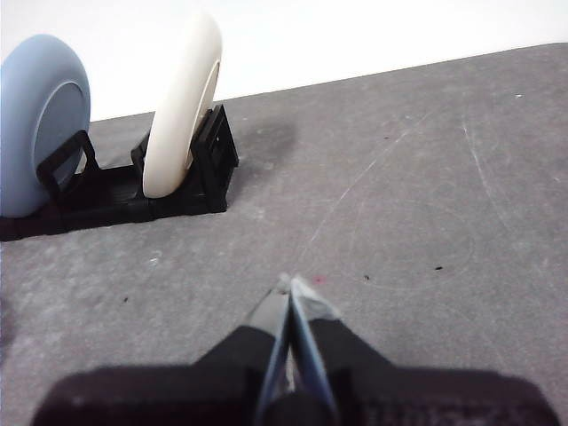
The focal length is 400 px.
(1) How far off is point <374, 169> from whoever took this picture? A rough figure will do.
Solution: 44 centimeters
(2) Please determine how far apart point <32, 347> and point <318, 242> are. A rough figure will do.
Solution: 24 centimeters
(3) Give me the direct distance from point <388, 327> to point <183, 255>. A rough figure will do.
Solution: 20 centimeters
(4) Find the distance between point <190, 234> and the camera. A rough figure will do.
Solution: 39 centimeters
(5) Is point <388, 327> further away from the camera than point <371, 51>?
Solution: no
